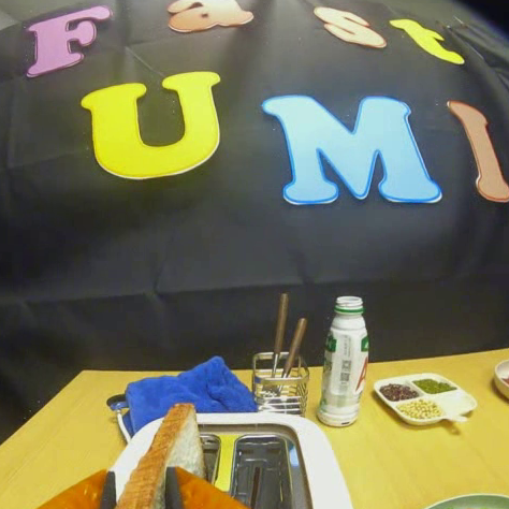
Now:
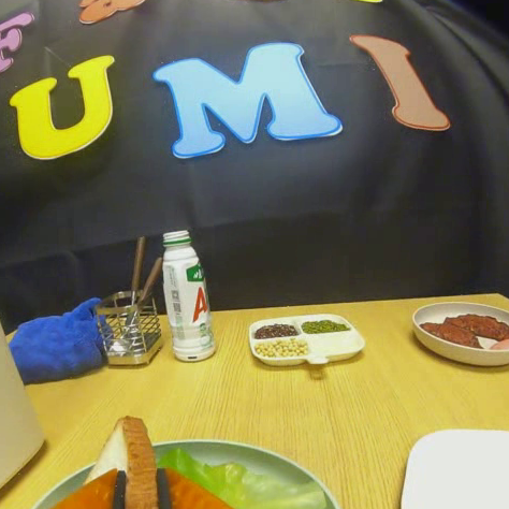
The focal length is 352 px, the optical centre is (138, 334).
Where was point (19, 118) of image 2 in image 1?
[94, 124]
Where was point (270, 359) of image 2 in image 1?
[417, 420]
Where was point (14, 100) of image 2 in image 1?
[87, 101]
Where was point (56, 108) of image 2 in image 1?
[146, 121]
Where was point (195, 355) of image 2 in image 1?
[349, 421]
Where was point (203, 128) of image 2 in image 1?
[317, 175]
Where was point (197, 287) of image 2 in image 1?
[364, 357]
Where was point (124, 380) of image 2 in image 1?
hidden
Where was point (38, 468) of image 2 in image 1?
out of view
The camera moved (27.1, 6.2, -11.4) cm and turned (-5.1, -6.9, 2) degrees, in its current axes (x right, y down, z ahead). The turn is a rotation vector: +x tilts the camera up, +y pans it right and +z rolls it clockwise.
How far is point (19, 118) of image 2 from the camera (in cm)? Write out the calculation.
Match in image 1: (94, 124)
Lens distortion: too large to triangulate
Depth by eye ≈ 71.5 cm
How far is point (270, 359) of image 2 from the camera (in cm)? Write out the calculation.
Match in image 1: (417, 420)
Lens distortion: too large to triangulate
Depth by eye ≈ 44.4 cm
